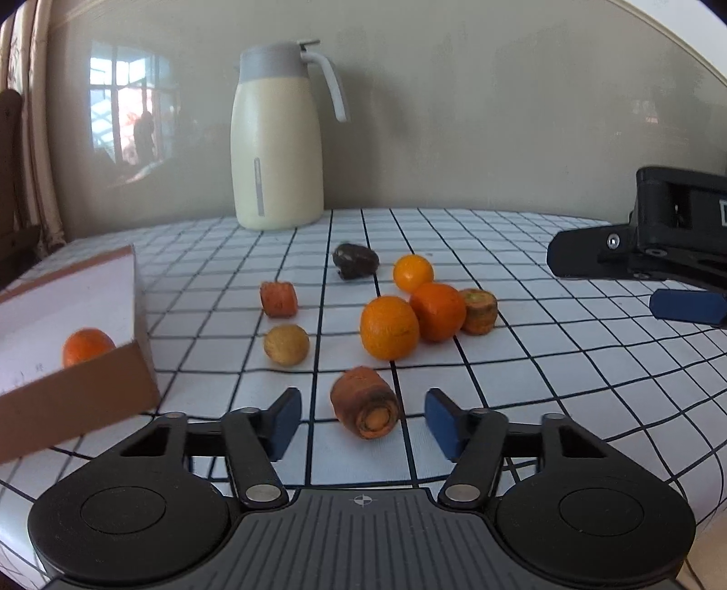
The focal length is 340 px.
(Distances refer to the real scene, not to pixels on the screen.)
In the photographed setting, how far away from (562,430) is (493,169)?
583 mm

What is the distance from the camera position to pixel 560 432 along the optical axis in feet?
0.261

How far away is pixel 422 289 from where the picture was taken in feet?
0.729

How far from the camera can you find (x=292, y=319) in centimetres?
25.6

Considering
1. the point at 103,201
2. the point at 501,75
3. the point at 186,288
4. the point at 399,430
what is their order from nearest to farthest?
the point at 399,430
the point at 186,288
the point at 501,75
the point at 103,201

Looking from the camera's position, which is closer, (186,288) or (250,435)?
(250,435)

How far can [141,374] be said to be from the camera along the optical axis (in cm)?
15.6

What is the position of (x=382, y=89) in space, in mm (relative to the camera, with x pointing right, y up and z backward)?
(34, 374, -476)

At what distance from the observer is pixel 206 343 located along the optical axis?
0.226 meters

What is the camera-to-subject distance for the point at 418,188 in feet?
1.847

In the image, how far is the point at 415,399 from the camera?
18.2 centimetres

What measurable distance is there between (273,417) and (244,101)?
1.427 ft

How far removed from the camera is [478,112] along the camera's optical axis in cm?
49.6

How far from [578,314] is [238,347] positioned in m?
0.278

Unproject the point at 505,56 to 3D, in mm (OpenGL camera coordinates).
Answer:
(258, 464, -438)

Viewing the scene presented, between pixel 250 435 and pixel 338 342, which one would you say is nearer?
pixel 250 435

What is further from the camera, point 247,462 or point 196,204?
point 196,204

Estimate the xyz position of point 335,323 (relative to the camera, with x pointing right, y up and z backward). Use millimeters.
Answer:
(-20, -8, -250)

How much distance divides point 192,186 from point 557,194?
704mm

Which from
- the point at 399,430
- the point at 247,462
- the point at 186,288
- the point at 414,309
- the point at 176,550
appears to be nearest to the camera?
the point at 176,550

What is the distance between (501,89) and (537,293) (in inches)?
17.08

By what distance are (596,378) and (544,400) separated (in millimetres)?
52

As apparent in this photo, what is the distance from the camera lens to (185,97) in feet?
1.483
